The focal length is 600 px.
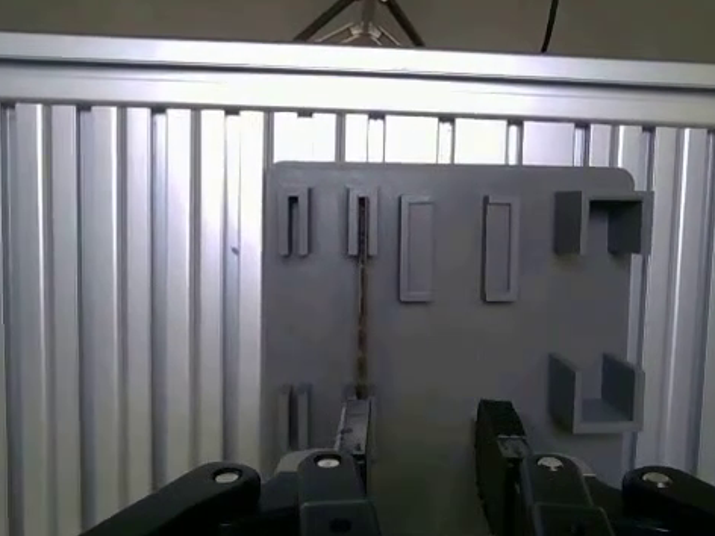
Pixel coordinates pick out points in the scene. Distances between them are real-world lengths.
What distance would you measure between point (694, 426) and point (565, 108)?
0.676 ft

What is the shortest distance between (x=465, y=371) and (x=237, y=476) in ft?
0.792

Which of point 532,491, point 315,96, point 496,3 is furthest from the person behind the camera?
point 496,3

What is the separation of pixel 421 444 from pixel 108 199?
221 millimetres

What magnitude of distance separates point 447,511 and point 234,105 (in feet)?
0.853

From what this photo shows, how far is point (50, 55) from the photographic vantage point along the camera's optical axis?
12.52 inches

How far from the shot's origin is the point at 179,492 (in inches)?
4.06

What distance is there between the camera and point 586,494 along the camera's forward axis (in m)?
0.102

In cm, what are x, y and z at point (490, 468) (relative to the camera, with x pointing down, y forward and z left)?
(4.6, 13.6, -3.0)

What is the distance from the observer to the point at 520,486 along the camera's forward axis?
109 mm

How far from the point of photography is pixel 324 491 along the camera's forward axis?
10.1cm

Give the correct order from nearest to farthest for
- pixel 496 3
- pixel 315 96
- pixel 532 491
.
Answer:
pixel 532 491, pixel 315 96, pixel 496 3

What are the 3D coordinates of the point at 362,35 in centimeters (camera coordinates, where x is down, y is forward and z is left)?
(-35.1, 89.6, -0.8)

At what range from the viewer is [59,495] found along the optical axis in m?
0.344

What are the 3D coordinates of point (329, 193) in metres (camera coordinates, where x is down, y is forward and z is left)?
(-0.040, 0.322, 0.015)

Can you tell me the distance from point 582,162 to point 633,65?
0.061 meters

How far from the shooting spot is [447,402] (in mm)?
338

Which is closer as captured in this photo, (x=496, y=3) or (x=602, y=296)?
(x=602, y=296)

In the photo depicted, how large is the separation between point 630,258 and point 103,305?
0.298m

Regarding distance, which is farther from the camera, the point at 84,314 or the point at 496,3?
the point at 496,3

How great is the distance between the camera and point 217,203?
33.2 cm

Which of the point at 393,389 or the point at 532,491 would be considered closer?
the point at 532,491

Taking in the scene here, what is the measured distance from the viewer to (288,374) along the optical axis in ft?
1.097
